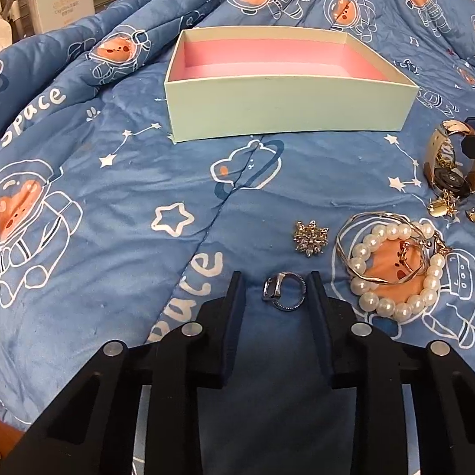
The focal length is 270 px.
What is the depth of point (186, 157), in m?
0.17
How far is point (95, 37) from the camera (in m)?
0.20
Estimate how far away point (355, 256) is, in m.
0.13
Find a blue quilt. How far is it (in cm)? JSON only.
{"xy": [95, 230], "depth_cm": 12.1}
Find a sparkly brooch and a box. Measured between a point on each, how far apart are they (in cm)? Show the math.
Sparkly brooch: at (310, 238), depth ≈ 13.5 cm
Box: at (232, 79), depth ≈ 15.6 cm
Difference across the image ≈ 10.8 cm
Depth difference = 15.6 − 13.5 = 2.1 cm
Distance = √(difference across the image² + depth difference²) = √(10.8² + 2.1²) = 11.0 cm
